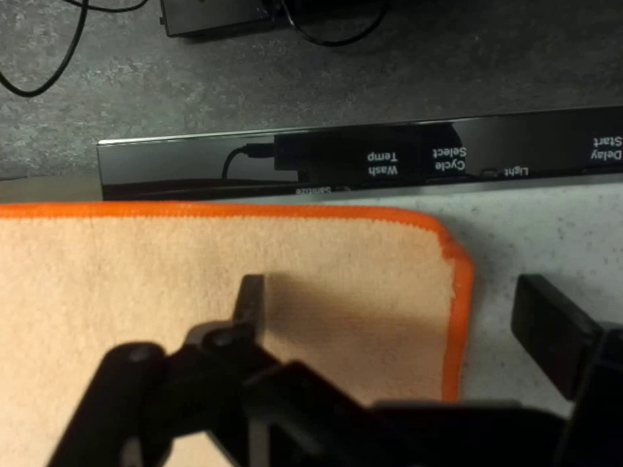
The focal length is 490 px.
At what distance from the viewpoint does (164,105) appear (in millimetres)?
1049

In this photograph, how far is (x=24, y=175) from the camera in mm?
1088

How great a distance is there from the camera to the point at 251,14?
0.955 meters

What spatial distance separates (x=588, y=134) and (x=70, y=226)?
214 millimetres

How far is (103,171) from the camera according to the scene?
0.752 ft

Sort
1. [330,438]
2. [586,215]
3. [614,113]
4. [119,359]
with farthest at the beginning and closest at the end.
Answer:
[614,113] > [586,215] > [119,359] > [330,438]

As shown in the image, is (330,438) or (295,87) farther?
(295,87)

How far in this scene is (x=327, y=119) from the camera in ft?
3.415

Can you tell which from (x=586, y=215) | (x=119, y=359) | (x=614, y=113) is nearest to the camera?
(x=119, y=359)

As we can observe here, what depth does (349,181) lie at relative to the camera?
22.5cm

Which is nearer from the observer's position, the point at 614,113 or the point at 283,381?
the point at 283,381

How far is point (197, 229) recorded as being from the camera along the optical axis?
0.163 m

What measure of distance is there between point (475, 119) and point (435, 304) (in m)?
0.098

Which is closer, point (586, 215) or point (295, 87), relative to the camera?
point (586, 215)

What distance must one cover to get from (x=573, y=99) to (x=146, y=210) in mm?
1067

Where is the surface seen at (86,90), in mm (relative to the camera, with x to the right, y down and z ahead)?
(-493, -314, 1048)

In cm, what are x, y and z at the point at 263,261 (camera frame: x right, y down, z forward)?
(-1.7, 0.9, 16.5)

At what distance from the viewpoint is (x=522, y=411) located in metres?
0.096

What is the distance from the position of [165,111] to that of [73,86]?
209mm

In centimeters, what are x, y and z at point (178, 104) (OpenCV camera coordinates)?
(-29.1, -28.1, 104.7)

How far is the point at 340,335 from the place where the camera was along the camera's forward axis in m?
0.167

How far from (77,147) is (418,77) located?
0.761 metres

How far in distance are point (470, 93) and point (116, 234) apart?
985 mm
